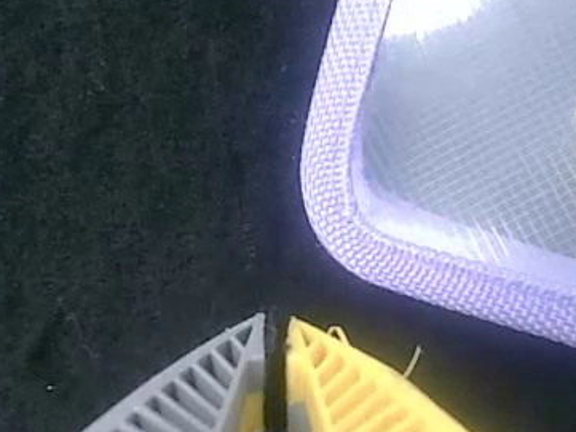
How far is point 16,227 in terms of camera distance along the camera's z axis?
16.0 centimetres

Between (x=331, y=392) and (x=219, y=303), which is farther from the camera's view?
(x=219, y=303)

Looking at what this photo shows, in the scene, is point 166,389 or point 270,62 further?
point 270,62

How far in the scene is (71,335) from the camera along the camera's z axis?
158 mm

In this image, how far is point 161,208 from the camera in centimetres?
15.6

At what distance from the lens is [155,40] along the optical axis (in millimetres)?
161

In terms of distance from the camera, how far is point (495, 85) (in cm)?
15.0

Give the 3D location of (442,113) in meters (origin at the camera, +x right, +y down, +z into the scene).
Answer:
(0.033, -0.022, 0.151)

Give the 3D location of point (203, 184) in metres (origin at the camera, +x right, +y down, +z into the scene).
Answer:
(-0.018, -0.007, 0.155)

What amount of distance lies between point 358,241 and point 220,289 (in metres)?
0.030

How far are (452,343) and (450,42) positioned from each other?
6.4 cm

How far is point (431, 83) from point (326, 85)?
22 millimetres

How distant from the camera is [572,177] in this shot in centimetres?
14.5

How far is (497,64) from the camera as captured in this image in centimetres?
15.1

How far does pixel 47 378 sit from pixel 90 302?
0.018 metres

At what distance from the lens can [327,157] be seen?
15.1 cm

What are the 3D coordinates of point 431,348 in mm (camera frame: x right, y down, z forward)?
(28, 26, 142)

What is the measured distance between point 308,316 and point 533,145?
59 mm

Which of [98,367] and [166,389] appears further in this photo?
[98,367]

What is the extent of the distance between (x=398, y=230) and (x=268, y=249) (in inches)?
1.07

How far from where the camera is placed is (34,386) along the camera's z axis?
158mm
